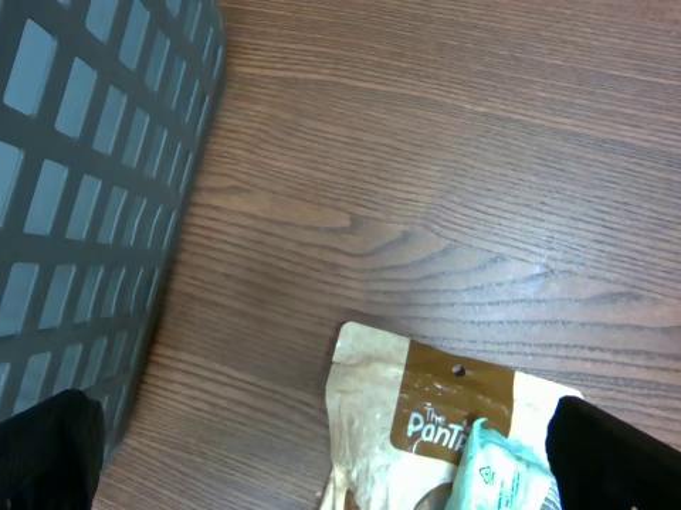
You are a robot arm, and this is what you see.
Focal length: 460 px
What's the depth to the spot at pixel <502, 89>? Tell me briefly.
Somewhere near 307 millimeters.

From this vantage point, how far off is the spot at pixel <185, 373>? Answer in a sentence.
I'd say 313 millimeters.

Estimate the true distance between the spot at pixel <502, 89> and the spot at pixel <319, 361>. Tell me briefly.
Around 216 millimeters, point to point.

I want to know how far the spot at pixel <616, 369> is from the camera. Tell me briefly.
Somewhere near 290 millimeters.

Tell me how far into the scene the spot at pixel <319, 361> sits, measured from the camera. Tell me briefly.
305 millimeters.

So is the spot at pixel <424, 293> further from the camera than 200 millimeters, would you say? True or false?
True

